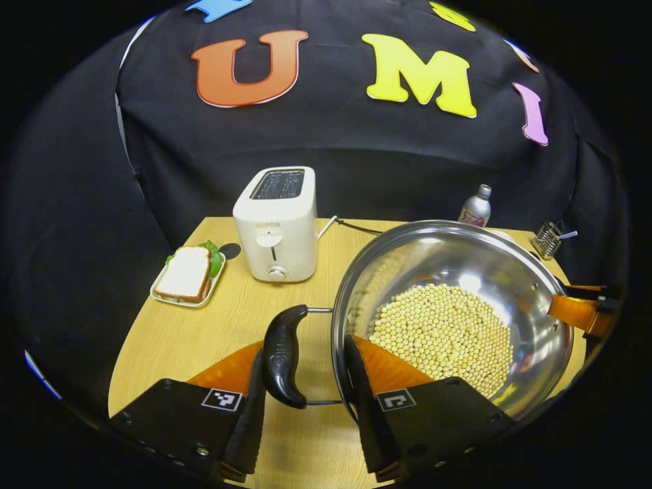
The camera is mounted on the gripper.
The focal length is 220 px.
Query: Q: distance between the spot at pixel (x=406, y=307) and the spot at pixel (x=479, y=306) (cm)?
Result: About 10.0cm.
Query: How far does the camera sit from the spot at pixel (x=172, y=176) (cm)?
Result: The camera is 48.5cm from the spot at pixel (x=172, y=176).
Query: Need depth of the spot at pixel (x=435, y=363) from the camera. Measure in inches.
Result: Around 6.4in.
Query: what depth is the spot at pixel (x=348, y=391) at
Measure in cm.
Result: Maybe 9.3cm.
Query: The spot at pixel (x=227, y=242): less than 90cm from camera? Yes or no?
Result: yes
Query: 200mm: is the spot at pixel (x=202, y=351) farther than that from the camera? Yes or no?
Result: yes
